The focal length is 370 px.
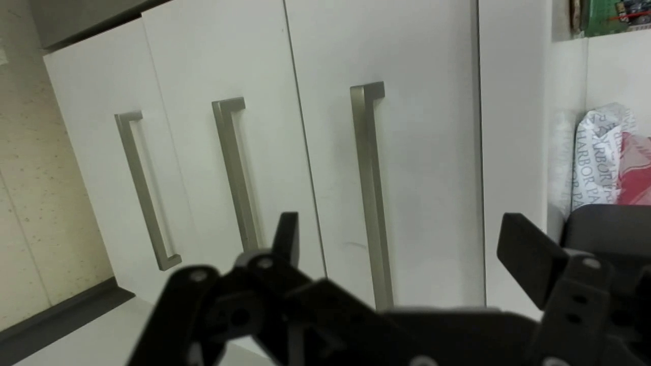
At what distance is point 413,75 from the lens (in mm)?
272

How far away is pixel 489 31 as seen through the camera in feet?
0.74

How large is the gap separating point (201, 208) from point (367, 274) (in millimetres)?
260

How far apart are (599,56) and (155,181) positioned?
2.545 ft

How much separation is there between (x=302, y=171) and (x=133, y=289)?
1.954ft

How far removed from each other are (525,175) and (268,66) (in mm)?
243

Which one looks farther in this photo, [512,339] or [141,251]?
[141,251]

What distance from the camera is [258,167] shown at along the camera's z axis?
406 millimetres

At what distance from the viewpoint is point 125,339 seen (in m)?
0.68

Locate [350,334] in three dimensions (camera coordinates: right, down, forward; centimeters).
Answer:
(0.5, 3.2, 8.0)

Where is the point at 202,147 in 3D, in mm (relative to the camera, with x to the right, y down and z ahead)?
(-156, -46, 462)

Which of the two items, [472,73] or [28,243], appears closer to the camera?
[472,73]

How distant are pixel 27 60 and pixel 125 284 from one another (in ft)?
1.57

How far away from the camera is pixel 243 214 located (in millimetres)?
399

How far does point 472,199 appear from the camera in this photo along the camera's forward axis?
271mm

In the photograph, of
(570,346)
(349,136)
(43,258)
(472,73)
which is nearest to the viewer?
(570,346)

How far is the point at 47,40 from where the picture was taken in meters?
0.66

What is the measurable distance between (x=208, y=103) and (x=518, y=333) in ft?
1.33

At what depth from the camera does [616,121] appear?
49.1 cm

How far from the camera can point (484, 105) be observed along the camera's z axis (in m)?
0.24

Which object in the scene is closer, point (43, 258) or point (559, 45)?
point (559, 45)

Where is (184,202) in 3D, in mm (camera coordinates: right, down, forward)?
(-206, 25, 533)

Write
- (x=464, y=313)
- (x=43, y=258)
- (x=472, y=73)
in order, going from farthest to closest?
(x=43, y=258), (x=472, y=73), (x=464, y=313)
